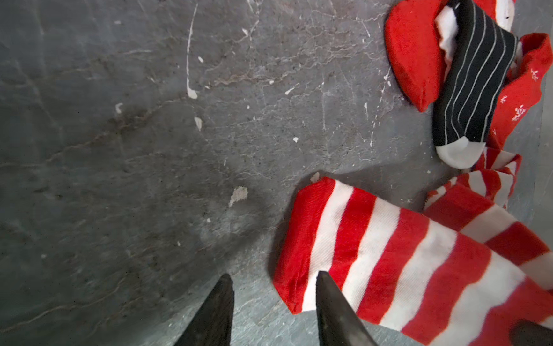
1. Estimate how far pixel (92, 192) lies from pixel (216, 268) in the physical scene.
[A] 3.5 inches [B] 2.4 inches
B
2. Judging from the image, how far is pixel (54, 310) from pixel (262, 297)?
[A] 3.5 inches [B] 6.4 inches [C] 2.0 inches
A
3. Give the 3D distance separating pixel (457, 335) and pixel (119, 240).
[A] 2.1 inches [B] 3.3 inches [C] 4.9 inches [D] 7.4 inches
D
4. Camera distance of pixel (210, 25)?
[A] 1.9 inches [B] 3.8 inches
B
